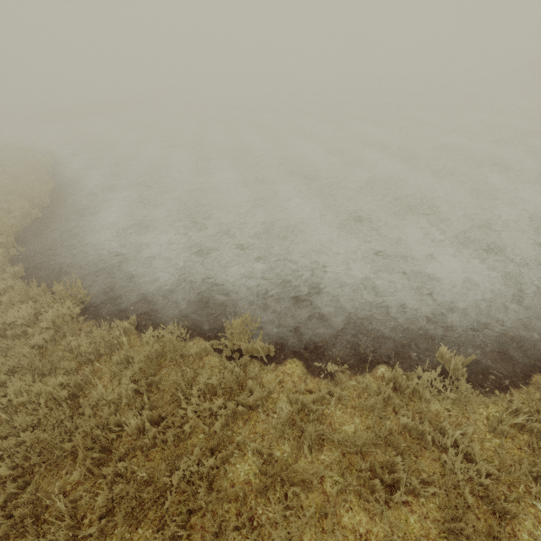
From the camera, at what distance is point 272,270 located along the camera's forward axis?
21.9 feet

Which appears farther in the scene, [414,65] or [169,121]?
[414,65]

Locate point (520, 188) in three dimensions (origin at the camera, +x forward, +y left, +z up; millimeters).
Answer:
(8953, -8268, 2728)

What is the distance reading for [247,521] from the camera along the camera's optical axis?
9.31 feet

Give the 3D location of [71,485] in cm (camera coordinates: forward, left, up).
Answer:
(342, 252, -272)

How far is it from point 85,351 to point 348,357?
4600 millimetres

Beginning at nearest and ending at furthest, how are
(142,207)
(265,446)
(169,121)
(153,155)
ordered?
(265,446) → (142,207) → (153,155) → (169,121)

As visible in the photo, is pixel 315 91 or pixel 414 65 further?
pixel 414 65

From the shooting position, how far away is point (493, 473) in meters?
2.95

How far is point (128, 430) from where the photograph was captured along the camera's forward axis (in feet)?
11.8

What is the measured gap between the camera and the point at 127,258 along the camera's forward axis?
7.69 meters

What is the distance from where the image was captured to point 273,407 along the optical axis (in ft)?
12.9

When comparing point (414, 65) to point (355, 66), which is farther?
point (355, 66)

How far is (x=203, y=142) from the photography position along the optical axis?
18.8 m

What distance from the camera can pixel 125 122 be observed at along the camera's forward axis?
1166 inches

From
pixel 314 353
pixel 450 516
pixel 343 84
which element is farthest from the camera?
pixel 343 84

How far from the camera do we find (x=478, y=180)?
9.73 m
